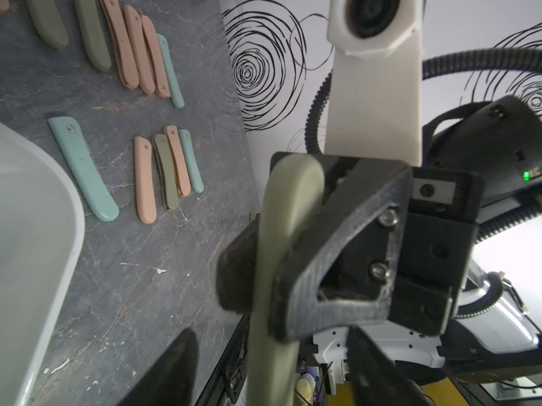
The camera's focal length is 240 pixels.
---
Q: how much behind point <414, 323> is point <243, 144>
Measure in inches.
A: 21
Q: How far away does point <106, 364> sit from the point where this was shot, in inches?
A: 9
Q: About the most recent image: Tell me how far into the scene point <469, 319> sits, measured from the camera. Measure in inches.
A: 12
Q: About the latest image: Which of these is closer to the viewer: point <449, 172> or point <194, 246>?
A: point <449, 172>
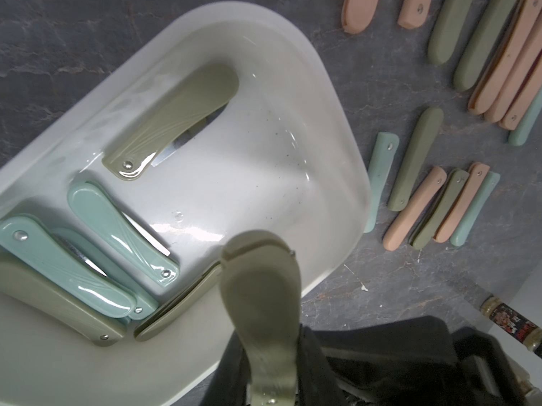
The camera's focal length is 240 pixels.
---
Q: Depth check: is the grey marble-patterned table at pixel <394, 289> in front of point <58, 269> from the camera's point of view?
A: No.
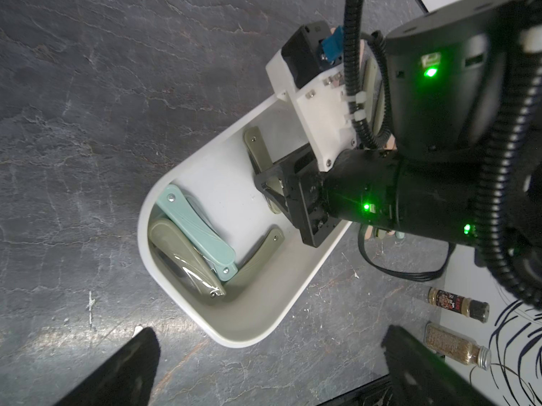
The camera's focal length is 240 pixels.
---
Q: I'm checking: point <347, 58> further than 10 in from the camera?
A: No.
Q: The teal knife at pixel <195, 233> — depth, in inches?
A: 9
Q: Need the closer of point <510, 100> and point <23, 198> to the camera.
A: point <510, 100>
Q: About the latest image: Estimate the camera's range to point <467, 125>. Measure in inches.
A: 4
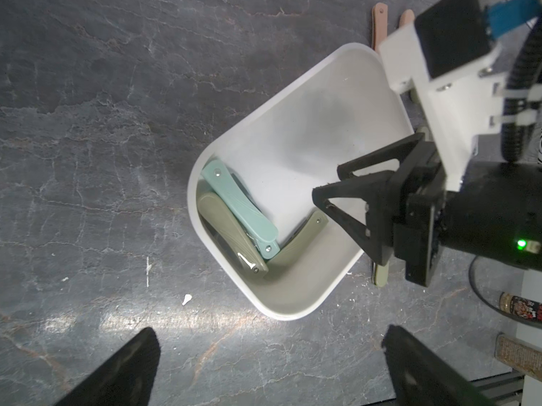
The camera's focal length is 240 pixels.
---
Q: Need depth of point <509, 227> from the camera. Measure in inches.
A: 5
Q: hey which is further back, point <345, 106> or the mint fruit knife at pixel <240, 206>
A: point <345, 106>
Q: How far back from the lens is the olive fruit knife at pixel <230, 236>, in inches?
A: 9
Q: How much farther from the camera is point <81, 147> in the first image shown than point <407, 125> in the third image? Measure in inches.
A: 4
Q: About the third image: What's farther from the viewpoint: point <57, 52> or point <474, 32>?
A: point <57, 52>
